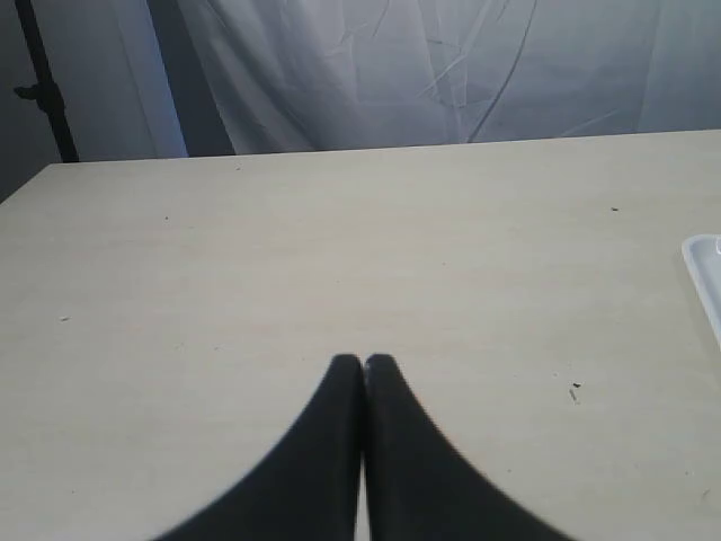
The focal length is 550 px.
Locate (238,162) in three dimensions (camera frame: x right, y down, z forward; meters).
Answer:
(-0.145, -0.099, 0.668)

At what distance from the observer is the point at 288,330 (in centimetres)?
39.9

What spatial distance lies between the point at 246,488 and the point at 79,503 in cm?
28.2

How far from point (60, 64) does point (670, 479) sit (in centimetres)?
85.3

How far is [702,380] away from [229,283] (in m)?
0.338

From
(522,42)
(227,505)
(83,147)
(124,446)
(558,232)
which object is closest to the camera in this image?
(227,505)

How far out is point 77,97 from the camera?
0.827 metres

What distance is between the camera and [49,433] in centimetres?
33.6

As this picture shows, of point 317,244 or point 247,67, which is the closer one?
point 317,244

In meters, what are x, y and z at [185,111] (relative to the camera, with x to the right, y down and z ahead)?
(-0.297, -0.229, 0.953)

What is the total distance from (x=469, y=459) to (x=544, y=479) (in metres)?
0.039

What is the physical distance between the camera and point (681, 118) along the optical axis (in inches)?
30.84

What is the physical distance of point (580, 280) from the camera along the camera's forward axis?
16.79 inches

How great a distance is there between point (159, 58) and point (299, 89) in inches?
9.71

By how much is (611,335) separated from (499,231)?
0.147 m

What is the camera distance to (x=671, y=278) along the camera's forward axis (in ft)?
1.379

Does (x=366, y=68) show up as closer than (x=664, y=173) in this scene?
No

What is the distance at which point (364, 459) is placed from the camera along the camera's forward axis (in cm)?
10.1

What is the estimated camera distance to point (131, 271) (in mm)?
479

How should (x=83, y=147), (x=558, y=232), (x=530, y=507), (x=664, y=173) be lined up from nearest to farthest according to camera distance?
(x=530, y=507), (x=558, y=232), (x=664, y=173), (x=83, y=147)

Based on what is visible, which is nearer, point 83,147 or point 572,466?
point 572,466

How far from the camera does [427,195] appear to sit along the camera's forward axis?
56.2cm

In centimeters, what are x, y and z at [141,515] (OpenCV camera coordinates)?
(-11.1, 13.8, 28.6)
